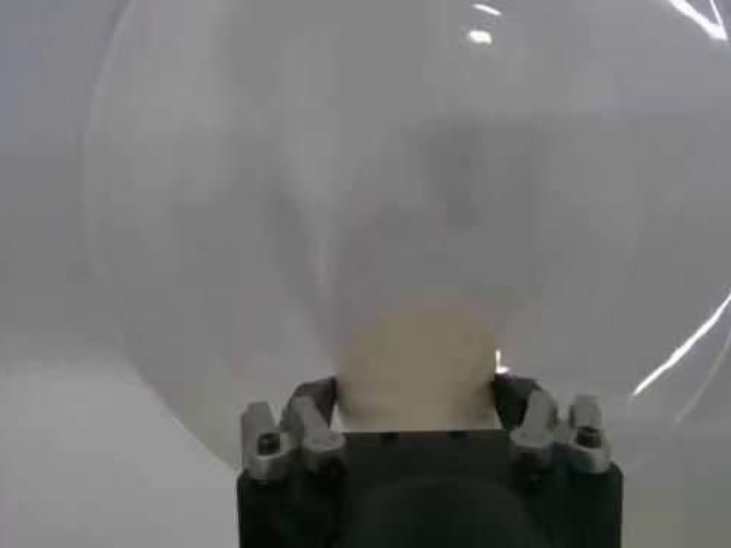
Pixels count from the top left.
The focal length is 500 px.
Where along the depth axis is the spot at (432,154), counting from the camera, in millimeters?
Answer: 246 mm
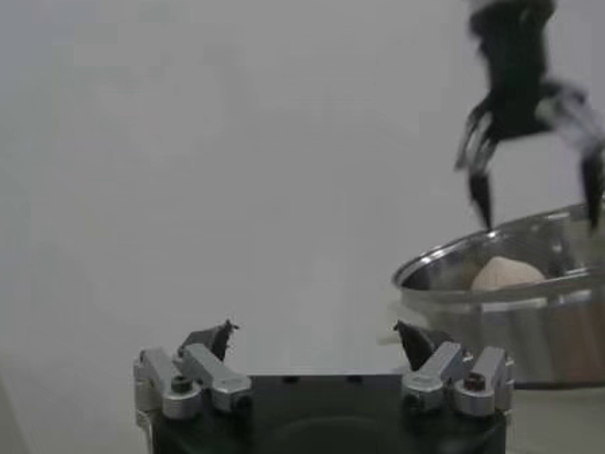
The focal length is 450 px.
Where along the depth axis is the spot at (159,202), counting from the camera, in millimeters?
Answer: 682 mm
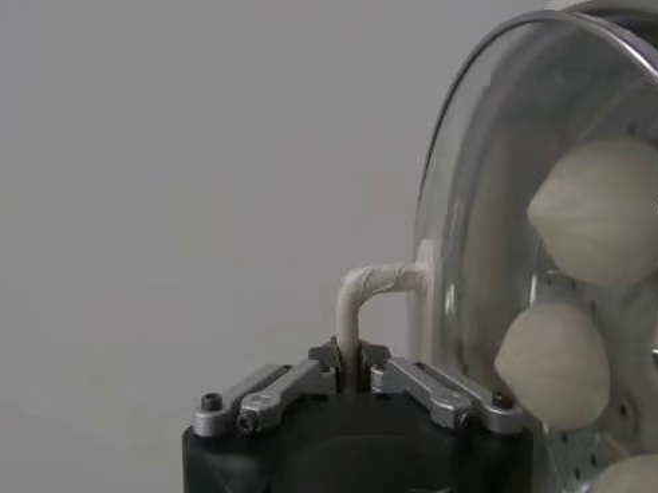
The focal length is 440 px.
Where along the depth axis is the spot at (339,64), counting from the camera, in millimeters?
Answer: 582 mm
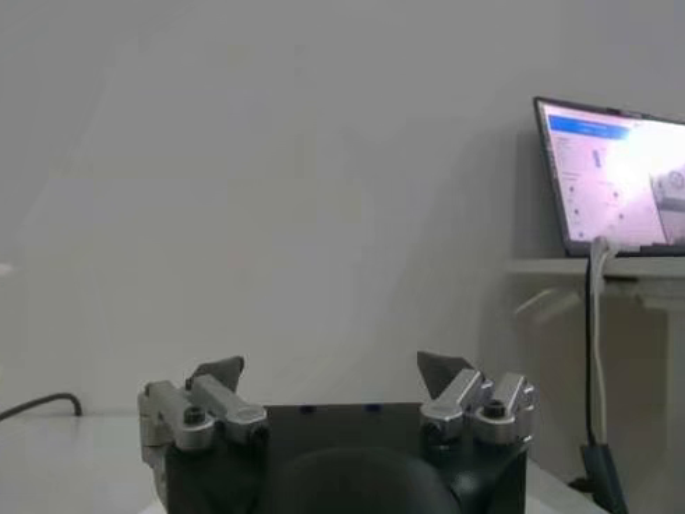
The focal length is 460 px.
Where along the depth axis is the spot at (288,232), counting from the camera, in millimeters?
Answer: 646 mm
